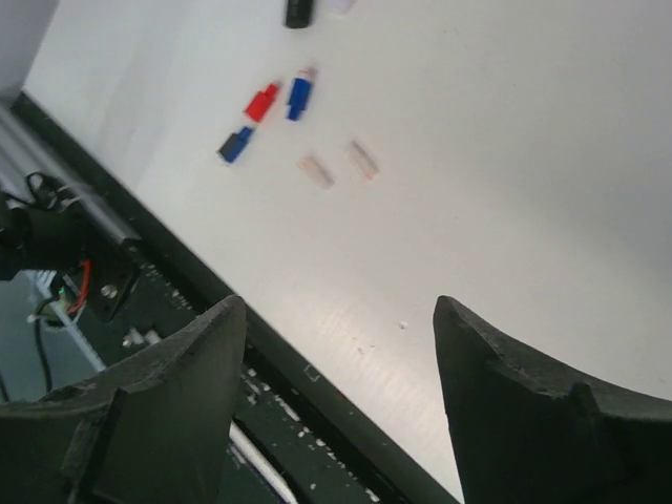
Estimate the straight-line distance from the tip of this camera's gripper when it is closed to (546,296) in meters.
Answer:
0.18

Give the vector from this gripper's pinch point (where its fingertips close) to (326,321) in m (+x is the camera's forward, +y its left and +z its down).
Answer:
(0.198, 0.009, 0.036)

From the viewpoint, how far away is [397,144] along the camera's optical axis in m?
0.33

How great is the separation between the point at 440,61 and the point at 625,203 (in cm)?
15.5

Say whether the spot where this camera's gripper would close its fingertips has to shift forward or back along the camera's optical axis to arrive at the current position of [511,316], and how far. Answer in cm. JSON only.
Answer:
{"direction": "forward", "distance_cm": 13.3}

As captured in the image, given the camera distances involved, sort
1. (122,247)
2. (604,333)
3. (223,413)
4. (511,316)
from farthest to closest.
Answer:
(122,247) > (511,316) > (604,333) > (223,413)

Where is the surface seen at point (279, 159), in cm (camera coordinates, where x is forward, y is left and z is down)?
(38.1, 4.7, -7.8)

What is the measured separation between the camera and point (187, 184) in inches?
16.95

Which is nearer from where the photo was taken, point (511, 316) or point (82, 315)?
point (511, 316)

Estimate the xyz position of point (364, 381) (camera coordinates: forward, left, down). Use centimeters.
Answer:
(32.8, -2.1, 9.4)

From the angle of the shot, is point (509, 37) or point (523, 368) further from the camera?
point (509, 37)

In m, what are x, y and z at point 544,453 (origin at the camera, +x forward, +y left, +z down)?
(0.068, -0.032, 0.031)

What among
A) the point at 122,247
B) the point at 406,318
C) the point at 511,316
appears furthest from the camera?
the point at 122,247

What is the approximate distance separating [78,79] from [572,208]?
544 mm

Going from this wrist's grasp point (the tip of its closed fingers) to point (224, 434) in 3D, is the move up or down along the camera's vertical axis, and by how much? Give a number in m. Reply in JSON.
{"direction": "down", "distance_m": 0.032}

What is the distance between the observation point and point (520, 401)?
7.7 cm

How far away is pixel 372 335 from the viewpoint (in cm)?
32.9

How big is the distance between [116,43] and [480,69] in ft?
1.34

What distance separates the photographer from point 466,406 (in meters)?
0.11

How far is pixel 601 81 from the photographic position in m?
0.27

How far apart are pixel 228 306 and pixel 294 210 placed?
24.5cm

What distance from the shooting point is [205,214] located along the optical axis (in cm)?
41.7

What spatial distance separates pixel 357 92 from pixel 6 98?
21.20 inches

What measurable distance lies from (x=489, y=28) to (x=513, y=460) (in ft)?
0.99

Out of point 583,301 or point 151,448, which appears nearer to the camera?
point 151,448

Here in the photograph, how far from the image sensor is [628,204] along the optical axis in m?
0.26

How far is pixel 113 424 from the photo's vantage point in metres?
0.06
